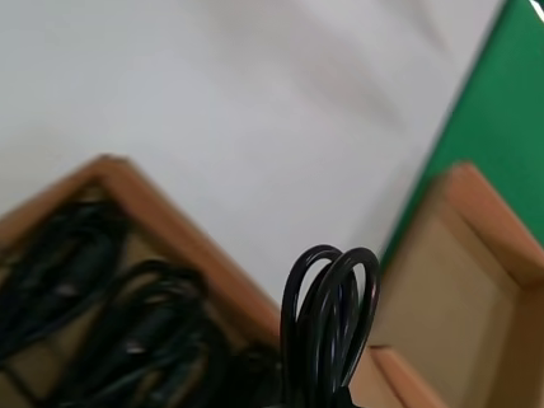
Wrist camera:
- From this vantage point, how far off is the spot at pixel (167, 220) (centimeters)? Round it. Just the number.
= 30
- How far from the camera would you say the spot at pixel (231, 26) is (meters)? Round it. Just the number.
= 0.44
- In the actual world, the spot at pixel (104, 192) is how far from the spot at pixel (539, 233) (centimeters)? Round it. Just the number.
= 55
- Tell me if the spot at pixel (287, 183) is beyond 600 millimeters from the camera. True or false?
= False.
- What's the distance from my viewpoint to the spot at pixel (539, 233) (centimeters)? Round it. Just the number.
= 63
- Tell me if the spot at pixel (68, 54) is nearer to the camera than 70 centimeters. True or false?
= True.
